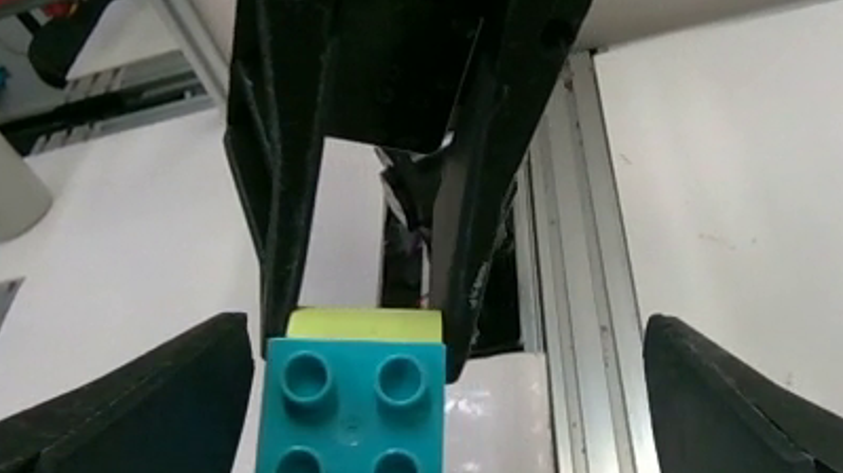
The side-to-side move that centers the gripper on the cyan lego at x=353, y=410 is 1.5 centimetres to the left.
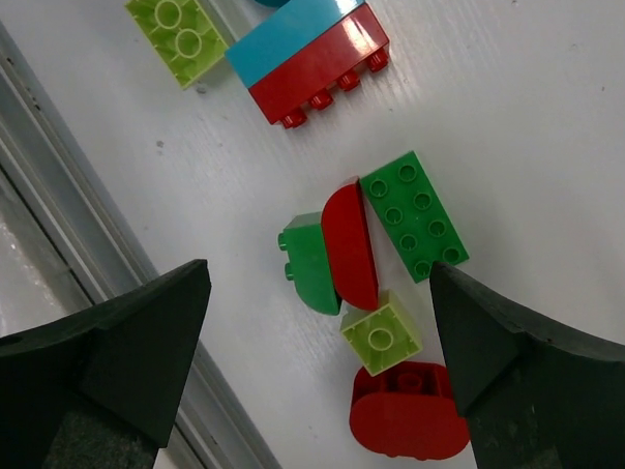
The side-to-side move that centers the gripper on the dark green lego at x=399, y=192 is 3.8 centimetres to the right.
